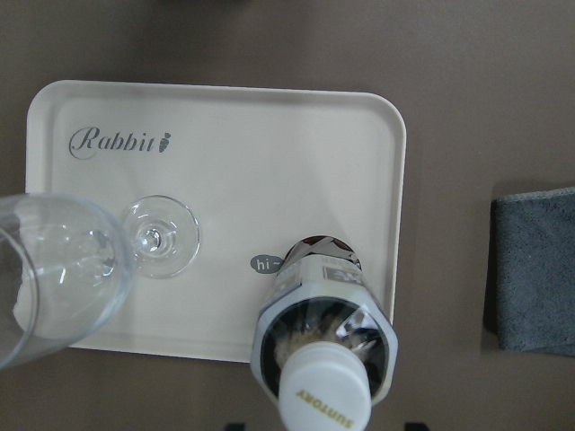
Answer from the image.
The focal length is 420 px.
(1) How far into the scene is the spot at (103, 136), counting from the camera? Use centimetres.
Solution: Around 35.0 cm
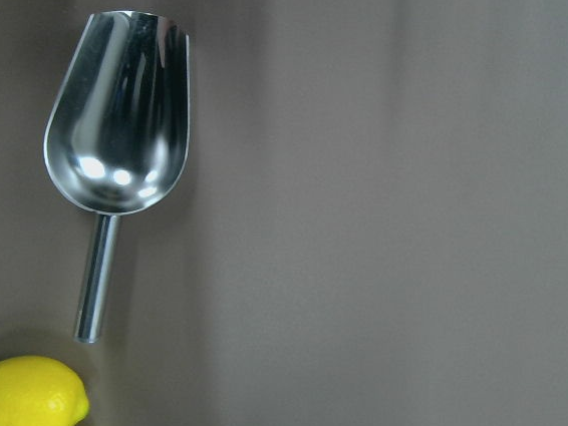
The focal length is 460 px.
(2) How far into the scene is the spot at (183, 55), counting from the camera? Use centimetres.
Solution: Around 32.8 cm
